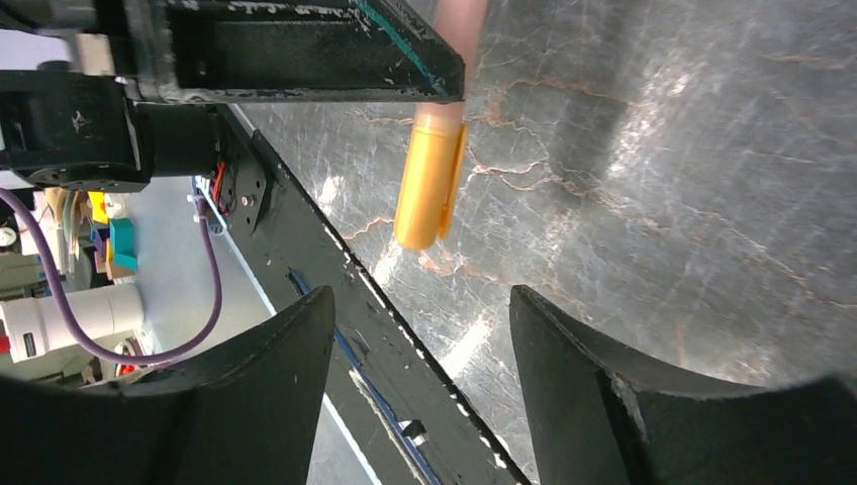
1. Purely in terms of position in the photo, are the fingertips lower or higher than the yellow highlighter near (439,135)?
Lower
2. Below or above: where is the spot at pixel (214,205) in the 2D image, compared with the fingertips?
Above
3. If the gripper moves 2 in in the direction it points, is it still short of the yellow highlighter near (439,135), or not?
No
